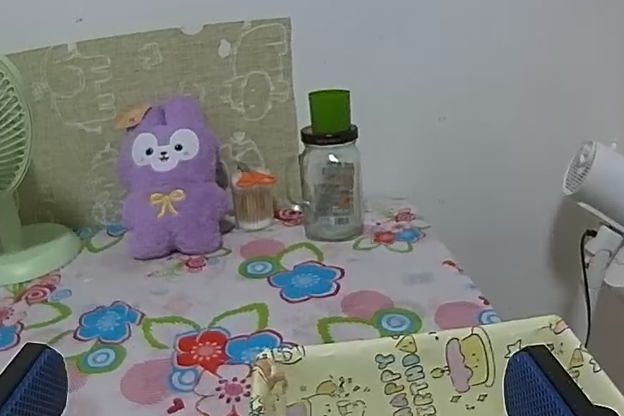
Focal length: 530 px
**Set the gripper width for the purple plush toy near 176,204: how wide is it (metres)?**
About 0.127 m

**How far does the camera sit from the yellow cartoon-print box near 372,394 (metres)?**
About 0.310 m

**need distance the purple plush toy near 176,204 to the cloth near 157,344
Give it in metres.**
About 0.219 m

